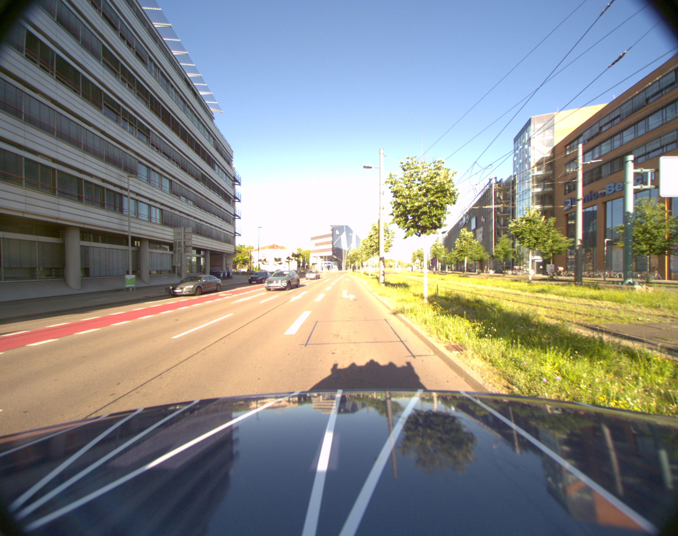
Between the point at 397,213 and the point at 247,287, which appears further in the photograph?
the point at 247,287

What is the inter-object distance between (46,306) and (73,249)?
468 cm

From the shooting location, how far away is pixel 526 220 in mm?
19521

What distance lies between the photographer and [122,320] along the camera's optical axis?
896cm

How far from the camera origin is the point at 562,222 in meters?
41.2

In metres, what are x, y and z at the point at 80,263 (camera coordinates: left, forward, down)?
(16.40, 15.02, -0.44)

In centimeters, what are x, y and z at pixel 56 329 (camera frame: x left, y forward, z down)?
(922, 773, 191)

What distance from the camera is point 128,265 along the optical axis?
58.4 feet

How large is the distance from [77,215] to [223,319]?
1402 cm

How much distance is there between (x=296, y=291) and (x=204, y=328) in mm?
10544

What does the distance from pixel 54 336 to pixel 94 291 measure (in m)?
12.2

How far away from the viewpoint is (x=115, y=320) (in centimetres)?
902

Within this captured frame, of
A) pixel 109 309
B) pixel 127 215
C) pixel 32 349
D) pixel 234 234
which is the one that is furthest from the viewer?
pixel 234 234

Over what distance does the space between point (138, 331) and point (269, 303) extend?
5.53m

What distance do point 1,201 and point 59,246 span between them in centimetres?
412

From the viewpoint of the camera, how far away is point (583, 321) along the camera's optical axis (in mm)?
7583

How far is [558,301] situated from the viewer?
1168cm

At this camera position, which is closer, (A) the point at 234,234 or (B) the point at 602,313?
(B) the point at 602,313

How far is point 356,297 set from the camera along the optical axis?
13.0 m

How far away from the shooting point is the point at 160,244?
23864 millimetres

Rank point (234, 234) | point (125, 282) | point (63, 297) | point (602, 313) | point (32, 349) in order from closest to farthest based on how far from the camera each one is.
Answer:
point (32, 349) → point (602, 313) → point (63, 297) → point (125, 282) → point (234, 234)

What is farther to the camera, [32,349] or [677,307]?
[677,307]

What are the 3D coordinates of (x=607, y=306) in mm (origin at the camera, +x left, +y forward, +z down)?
(-11456, 10209, 1521)
